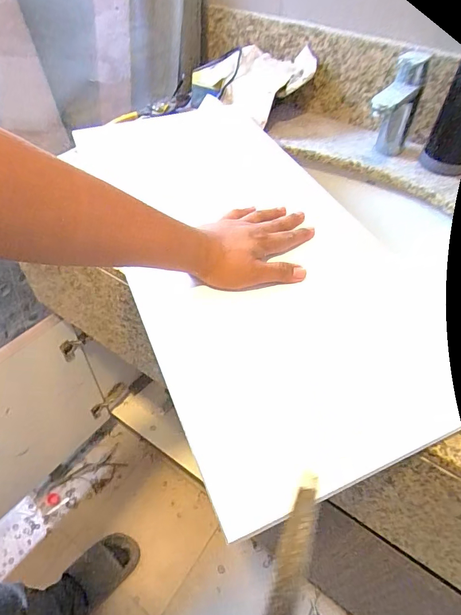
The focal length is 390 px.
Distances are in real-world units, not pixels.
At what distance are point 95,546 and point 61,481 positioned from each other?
0.746 feet

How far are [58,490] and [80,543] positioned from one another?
0.166m

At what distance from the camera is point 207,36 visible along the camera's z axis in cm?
84.6

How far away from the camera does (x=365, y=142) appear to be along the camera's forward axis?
30.05 inches

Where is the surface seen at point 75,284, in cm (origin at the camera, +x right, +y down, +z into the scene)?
(-24.5, -3.6, 61.8)

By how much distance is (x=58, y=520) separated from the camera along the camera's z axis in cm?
109.4

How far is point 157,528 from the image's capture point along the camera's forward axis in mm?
1087

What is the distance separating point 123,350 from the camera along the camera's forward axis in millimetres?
679

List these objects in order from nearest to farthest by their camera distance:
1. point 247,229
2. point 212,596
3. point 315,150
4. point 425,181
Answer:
1. point 247,229
2. point 425,181
3. point 315,150
4. point 212,596

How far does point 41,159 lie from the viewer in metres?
0.271

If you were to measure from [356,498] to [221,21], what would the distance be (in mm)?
945

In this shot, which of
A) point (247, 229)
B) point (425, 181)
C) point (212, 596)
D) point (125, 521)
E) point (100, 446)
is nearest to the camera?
point (247, 229)

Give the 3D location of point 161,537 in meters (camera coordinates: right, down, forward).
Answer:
(-0.190, 0.632, 1.073)

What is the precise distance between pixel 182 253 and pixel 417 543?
0.458 meters

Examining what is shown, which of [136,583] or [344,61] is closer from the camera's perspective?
[344,61]

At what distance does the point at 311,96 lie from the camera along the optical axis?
80.9 cm

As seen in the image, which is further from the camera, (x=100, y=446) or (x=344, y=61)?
(x=100, y=446)

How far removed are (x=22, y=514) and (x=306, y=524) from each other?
114.1 cm

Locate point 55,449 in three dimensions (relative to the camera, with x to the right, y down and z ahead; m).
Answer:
(-0.458, 0.371, 1.021)

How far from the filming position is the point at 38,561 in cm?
102.3

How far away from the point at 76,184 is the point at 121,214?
0.044 metres

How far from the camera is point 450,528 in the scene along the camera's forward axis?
42.3cm

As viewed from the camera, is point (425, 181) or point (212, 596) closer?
point (425, 181)
